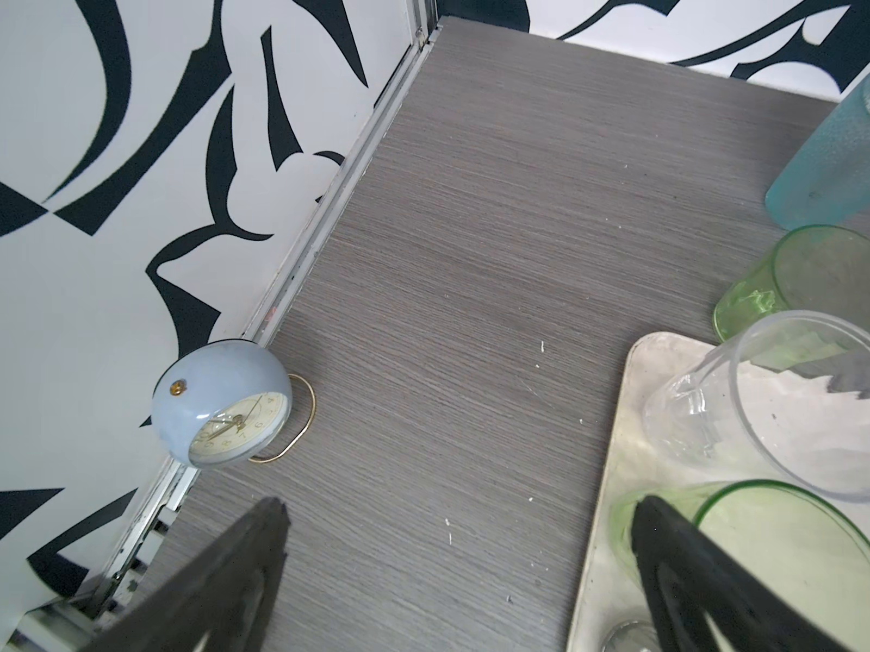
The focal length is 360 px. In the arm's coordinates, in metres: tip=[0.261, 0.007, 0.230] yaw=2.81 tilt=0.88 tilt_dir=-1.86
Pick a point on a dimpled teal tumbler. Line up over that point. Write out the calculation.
Dimpled teal tumbler: pixel (862, 155)
Going straight down, the gripper lands at: (465, 496)
Gap right in the image ≈ 0.302 m
Gap up in the image ≈ 0.219 m
Image right, in the arm's axes = (cos(yaw), sin(yaw)) = (cos(2.81), sin(2.81)) = (-0.946, 0.326)
Image up, in the arm's axes = (-sin(yaw), cos(yaw)) = (-0.326, -0.946)
Move = gap right * image right + gap up * image up = 0.302 * (-0.946, 0.326) + 0.219 * (-0.326, -0.946) = (-0.357, -0.109) m
Goal = tip + move = (0.261, 0.007) + (-0.357, -0.109) = (-0.096, -0.102) m
Distance to move = sqrt((-0.357)^2 + (-0.109)^2) = 0.373 m
Already lined up (within 0.02 m)? 0.373 >= 0.02, so no
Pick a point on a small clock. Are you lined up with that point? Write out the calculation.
Small clock: pixel (221, 411)
Going straight down, the gripper lands at: (465, 496)
Gap right in the image ≈ -0.161 m
Gap up in the image ≈ 0.050 m
Image right, in the arm's axes = (cos(yaw), sin(yaw)) = (cos(2.81), sin(2.81)) = (-0.946, 0.326)
Image up, in the arm's axes = (-sin(yaw), cos(yaw)) = (-0.326, -0.946)
Move = gap right * image right + gap up * image up = -0.161 * (-0.946, 0.326) + 0.050 * (-0.326, -0.946) = (0.136, -0.100) m
Goal = tip + move = (0.261, 0.007) + (0.136, -0.100) = (0.397, -0.093) m
Distance to move = sqrt(0.136^2 + (-0.100)^2) = 0.169 m
Lined up (within 0.02 m)? 0.169 >= 0.02, so no
